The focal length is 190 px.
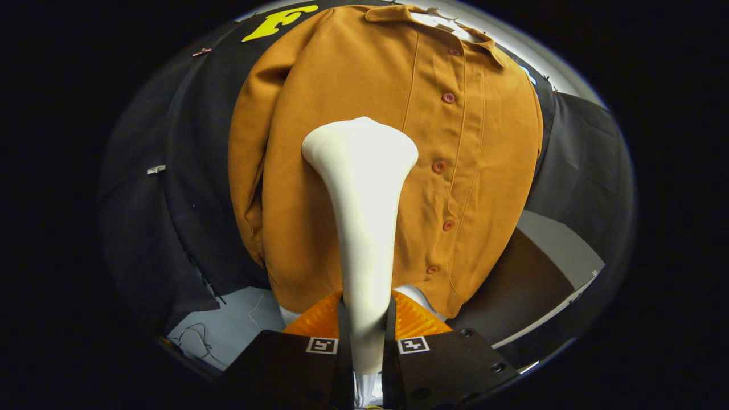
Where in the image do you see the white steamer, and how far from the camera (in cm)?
[360, 188], 11.1 cm

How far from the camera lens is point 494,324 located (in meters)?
0.199

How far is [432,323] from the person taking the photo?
8.4 cm

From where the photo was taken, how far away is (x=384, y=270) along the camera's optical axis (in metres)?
0.110

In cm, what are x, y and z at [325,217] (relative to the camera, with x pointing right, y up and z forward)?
(-4.4, -0.6, 18.6)

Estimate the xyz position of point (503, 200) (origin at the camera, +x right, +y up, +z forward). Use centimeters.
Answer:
(18.6, 1.9, 20.8)

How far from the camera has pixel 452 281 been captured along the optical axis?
0.823 feet

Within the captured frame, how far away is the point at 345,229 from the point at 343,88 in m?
0.150

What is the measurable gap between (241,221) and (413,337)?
0.240m

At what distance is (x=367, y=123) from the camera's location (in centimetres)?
14.0

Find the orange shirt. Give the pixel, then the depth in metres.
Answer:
(467, 188), 0.199 metres

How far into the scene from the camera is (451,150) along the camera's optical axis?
178 millimetres

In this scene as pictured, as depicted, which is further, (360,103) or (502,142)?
(502,142)

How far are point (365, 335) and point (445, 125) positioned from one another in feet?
0.753

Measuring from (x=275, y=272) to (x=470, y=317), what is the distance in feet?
1.163

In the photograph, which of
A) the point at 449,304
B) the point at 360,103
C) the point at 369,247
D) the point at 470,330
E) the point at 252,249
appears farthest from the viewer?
the point at 449,304

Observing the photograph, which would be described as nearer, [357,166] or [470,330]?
[470,330]

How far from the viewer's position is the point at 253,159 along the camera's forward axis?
163 millimetres

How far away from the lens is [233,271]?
0.762 metres
